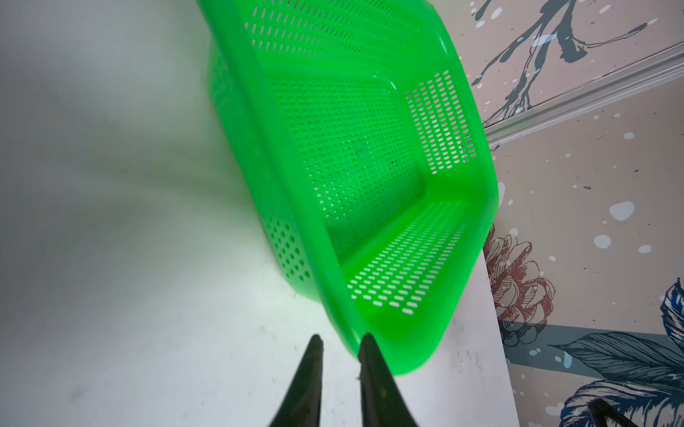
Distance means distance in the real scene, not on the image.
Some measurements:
range the point at [423, 264] to the point at [133, 77]: 0.256 metres.
farther one between the point at [423, 264] and the point at [223, 220]: The point at [423, 264].
nearer of the point at [133, 77] and the point at [271, 158]: The point at [271, 158].
